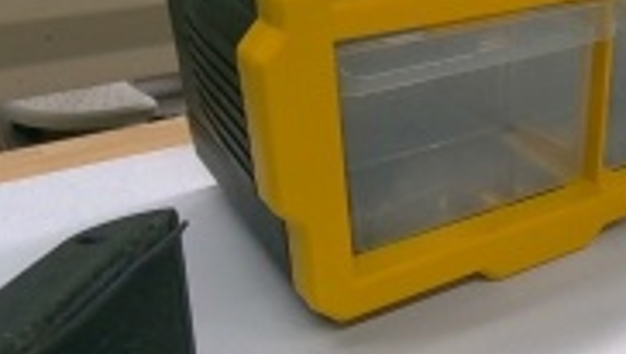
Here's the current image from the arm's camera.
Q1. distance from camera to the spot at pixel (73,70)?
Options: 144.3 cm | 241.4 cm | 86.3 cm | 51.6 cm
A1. 144.3 cm

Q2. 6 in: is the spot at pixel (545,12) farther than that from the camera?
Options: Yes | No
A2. Yes

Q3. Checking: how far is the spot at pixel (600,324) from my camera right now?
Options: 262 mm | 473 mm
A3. 262 mm

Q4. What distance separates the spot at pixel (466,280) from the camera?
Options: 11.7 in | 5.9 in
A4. 11.7 in

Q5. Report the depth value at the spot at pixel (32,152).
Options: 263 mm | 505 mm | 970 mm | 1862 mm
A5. 505 mm

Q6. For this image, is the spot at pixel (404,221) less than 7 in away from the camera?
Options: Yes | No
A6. No

